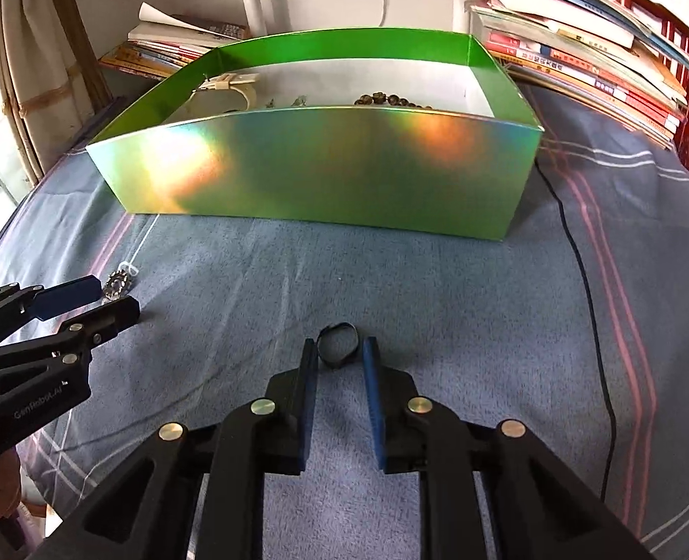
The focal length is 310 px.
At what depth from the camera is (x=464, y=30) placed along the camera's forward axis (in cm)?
32.7

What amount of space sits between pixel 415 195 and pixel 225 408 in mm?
131

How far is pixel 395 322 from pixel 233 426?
8.7 cm

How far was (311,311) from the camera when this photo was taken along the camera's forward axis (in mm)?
143

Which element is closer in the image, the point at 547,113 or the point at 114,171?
the point at 114,171

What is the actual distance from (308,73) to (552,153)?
9.62 inches

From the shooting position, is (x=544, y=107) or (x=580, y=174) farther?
(x=544, y=107)

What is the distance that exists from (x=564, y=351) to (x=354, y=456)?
10.7cm

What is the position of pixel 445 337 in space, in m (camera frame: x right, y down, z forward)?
(0.045, 0.026, 0.129)

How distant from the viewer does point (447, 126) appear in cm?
10.5

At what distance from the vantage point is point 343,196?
5.91 inches

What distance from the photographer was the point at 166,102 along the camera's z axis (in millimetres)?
206

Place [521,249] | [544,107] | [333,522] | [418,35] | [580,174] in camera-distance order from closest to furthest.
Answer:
[333,522] < [521,249] < [580,174] < [418,35] < [544,107]

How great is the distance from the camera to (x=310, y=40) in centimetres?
23.1

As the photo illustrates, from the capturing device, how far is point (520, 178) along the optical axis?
0.380 ft

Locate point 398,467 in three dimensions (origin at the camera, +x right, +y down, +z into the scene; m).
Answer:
(0.014, 0.048, 0.067)

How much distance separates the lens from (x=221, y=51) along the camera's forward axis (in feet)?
0.809

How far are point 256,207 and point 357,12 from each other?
486mm

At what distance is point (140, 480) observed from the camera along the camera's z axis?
0.050 metres

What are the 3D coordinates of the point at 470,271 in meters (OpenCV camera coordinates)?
(0.064, -0.004, 0.147)

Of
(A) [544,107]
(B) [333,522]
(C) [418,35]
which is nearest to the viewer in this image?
(B) [333,522]

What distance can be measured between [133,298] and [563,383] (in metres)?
0.225

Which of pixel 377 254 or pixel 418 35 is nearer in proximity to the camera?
pixel 377 254
